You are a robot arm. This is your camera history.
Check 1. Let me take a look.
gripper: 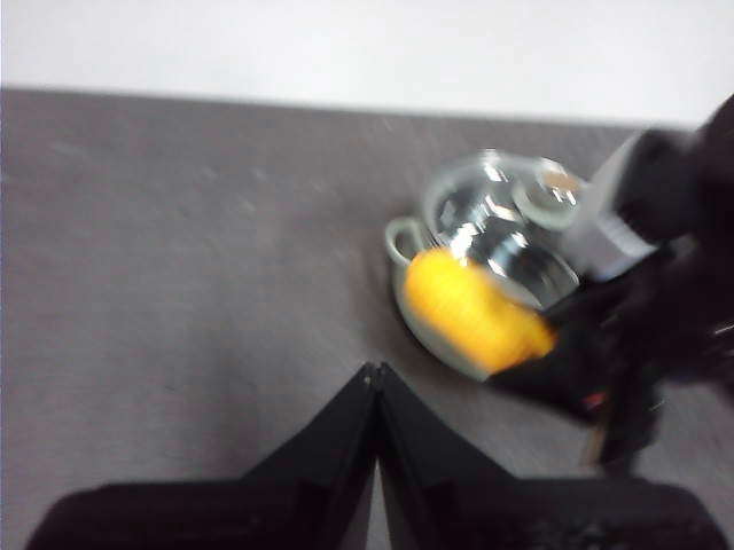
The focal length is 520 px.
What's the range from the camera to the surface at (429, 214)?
about 49.8 centimeters
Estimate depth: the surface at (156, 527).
about 5.2 centimeters
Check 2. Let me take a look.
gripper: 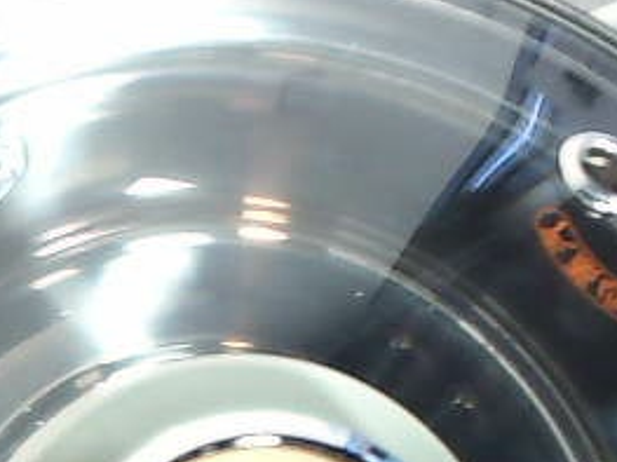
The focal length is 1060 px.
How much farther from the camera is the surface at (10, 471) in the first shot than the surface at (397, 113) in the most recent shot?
20.6 centimeters
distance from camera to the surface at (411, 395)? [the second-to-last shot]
about 10.7 centimeters
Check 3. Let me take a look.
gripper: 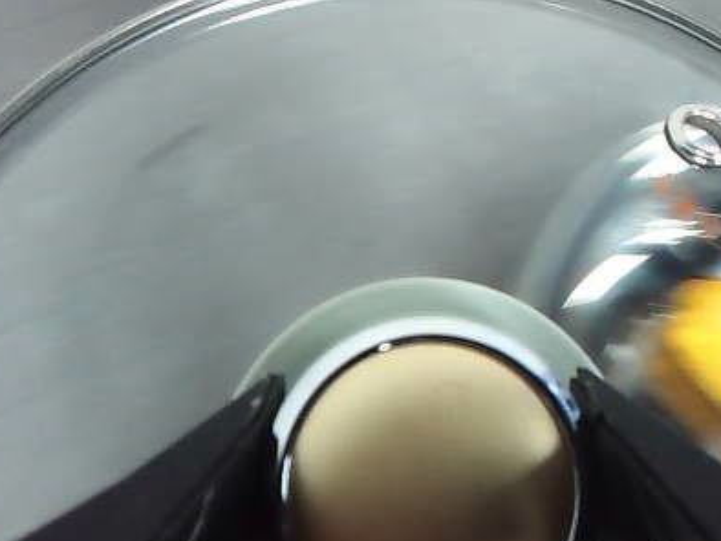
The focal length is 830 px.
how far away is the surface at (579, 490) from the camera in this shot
about 10.5 centimeters
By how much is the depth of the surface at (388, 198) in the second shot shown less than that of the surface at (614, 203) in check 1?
4.7 centimeters
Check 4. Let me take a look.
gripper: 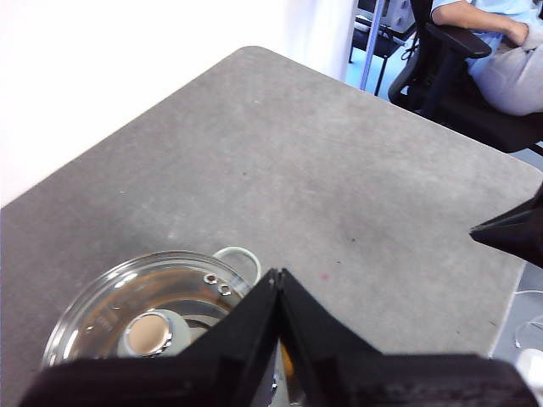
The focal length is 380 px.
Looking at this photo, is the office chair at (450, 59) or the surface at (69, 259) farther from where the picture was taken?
the office chair at (450, 59)
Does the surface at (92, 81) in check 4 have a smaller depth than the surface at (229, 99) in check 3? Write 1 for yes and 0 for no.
0
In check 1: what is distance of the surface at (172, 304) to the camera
about 53.7 centimeters
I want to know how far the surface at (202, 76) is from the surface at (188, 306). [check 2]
about 4.2 centimeters
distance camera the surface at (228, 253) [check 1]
about 59.8 centimeters
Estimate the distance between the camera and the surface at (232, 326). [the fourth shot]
about 9.0 centimeters
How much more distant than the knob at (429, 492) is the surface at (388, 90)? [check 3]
about 38.5 centimeters
